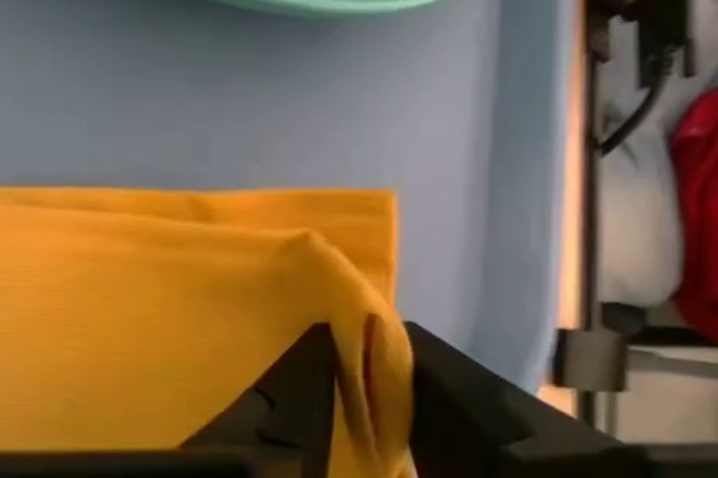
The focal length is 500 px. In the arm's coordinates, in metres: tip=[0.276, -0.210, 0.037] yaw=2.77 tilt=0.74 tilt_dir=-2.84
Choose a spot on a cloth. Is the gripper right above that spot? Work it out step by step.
Cloth: pixel (372, 352)
Where the gripper would land: (273, 329)
Error right in the image: about -0.009 m (measured in the arm's xy plane; from this camera angle, the point appears right of the landing spot)
Error up in the image: about 0.000 m
Image right, in the arm's axes = (cos(yaw), sin(yaw)) = (cos(2.77), sin(2.77)) = (-0.932, 0.363)
Image up, in the arm's axes = (-sin(yaw), cos(yaw)) = (-0.363, -0.932)
Move = error right * image right + error up * image up = -0.009 * (-0.932, 0.363) + 0.000 * (-0.363, -0.932) = (0.008, -0.003) m
Target = tip + move = (0.276, -0.210) + (0.008, -0.003) = (0.284, -0.213) m
Distance to move = sqrt(0.008^2 + (-0.003)^2) = 0.009 m
Lined up (within 0.02 m)? 0.009 < 0.02, so yes
